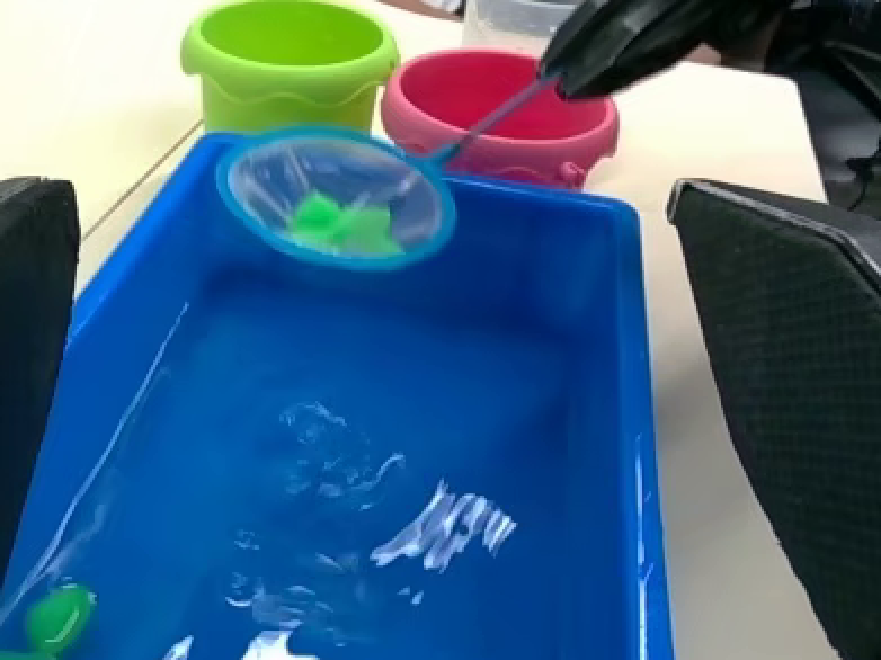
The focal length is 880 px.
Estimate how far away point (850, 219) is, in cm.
7.5
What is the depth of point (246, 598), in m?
0.27
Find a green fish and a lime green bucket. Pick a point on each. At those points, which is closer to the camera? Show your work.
Green fish: pixel (57, 618), depth: about 25.8 cm
Lime green bucket: pixel (282, 37), depth: about 50.4 cm
Compare the depths: 25.8 < 50.4
Closer: green fish
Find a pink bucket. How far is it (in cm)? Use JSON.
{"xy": [548, 145], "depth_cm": 35.0}
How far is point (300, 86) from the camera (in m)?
0.42
